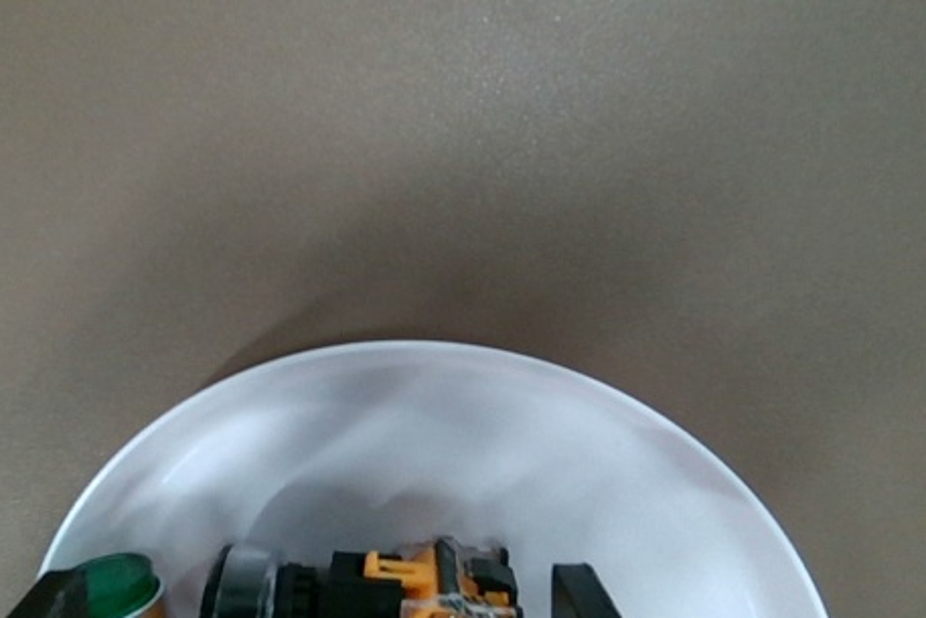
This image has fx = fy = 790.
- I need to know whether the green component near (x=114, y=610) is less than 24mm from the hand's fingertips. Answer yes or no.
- no
